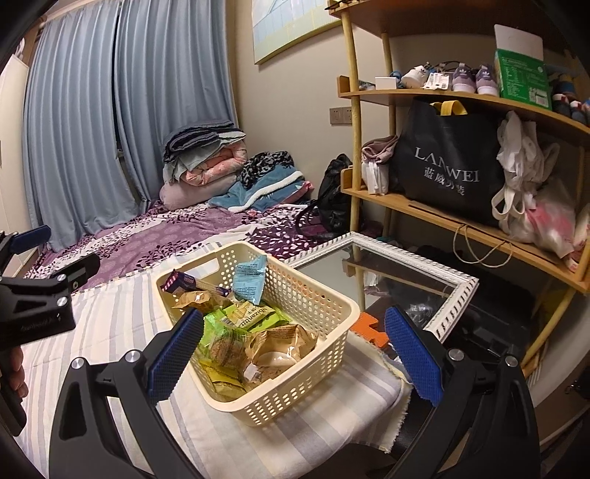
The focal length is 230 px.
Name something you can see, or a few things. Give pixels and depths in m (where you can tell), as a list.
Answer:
- white-framed mirror [402, 272]
- wooden shelf [424, 213]: 0.506 m

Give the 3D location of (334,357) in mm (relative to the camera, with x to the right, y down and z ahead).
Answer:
(50, 144, 255)

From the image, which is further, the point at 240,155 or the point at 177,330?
the point at 240,155

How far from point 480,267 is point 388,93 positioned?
0.627 metres

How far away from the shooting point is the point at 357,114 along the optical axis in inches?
22.57

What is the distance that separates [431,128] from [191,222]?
1.137 m

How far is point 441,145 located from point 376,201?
256 millimetres

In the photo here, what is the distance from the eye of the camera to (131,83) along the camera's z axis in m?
0.996

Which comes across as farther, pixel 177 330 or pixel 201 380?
pixel 201 380

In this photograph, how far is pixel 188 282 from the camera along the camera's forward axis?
0.337 m

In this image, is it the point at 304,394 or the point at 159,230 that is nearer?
the point at 304,394

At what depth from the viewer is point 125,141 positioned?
3.708ft

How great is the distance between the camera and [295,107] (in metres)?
1.163

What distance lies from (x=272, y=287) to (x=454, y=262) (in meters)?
0.626

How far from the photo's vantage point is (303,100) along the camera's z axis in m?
1.096

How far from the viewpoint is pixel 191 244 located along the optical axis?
920 mm

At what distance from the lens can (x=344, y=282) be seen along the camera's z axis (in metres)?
0.492

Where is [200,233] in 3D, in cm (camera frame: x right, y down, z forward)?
(-44.1, -4.5, 101.1)
